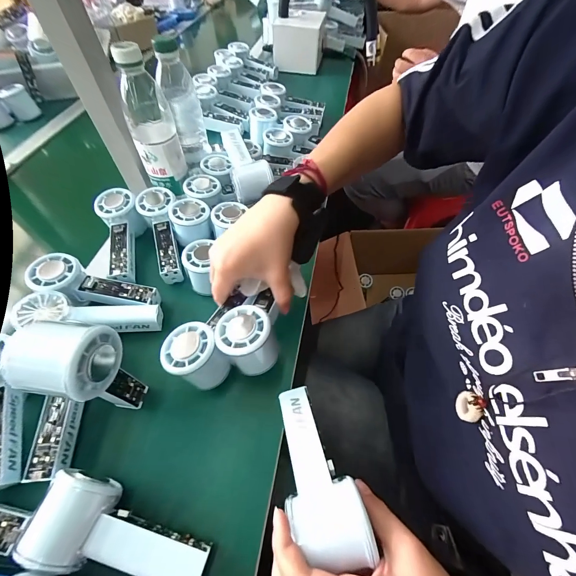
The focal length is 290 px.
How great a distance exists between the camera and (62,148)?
31.99 inches

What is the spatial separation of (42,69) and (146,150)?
54.4 centimetres

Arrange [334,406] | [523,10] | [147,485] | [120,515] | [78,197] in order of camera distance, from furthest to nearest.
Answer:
[78,197] > [334,406] > [147,485] > [120,515] > [523,10]

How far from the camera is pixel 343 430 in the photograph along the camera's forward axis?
0.40 m

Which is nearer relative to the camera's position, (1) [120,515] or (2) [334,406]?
(1) [120,515]

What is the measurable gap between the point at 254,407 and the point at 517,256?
0.983ft

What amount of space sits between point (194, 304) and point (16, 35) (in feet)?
2.85

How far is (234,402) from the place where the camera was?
1.154 feet

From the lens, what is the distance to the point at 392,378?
398mm

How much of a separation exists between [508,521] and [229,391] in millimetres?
276

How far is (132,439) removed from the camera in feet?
1.03

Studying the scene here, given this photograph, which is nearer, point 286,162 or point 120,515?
point 120,515

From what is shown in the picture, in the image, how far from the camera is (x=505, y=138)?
20.7 centimetres

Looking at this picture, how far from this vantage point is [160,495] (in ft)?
0.94

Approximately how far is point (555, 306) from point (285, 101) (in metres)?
0.66

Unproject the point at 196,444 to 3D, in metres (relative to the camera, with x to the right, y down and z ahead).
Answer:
(-0.102, 0.174, 0.323)

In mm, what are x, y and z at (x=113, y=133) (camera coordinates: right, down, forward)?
(-253, -224, 421)

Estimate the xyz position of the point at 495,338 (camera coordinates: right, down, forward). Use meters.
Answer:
(0.152, 0.037, 0.212)

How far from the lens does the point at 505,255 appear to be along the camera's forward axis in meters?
0.21

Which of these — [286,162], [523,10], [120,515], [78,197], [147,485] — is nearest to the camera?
[523,10]

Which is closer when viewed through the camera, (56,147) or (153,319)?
(153,319)

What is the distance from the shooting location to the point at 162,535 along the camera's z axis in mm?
246

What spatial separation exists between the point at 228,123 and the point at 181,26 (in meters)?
0.82
